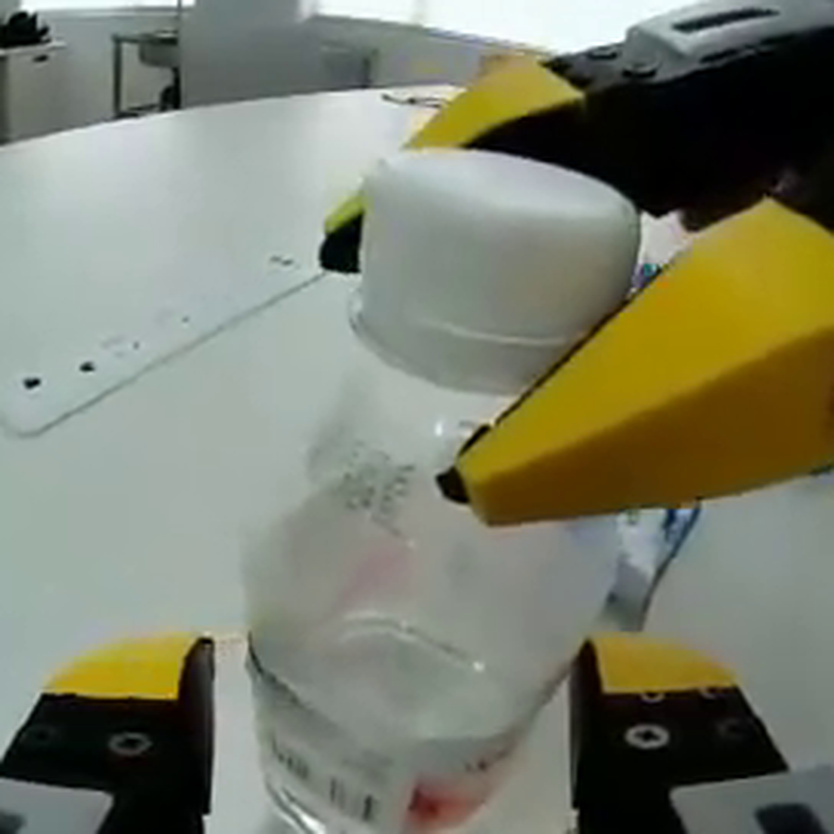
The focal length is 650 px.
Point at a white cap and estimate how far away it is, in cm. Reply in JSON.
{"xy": [501, 256], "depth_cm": 6.3}
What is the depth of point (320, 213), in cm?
61.7
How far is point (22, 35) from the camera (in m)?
2.635
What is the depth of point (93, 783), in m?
0.060
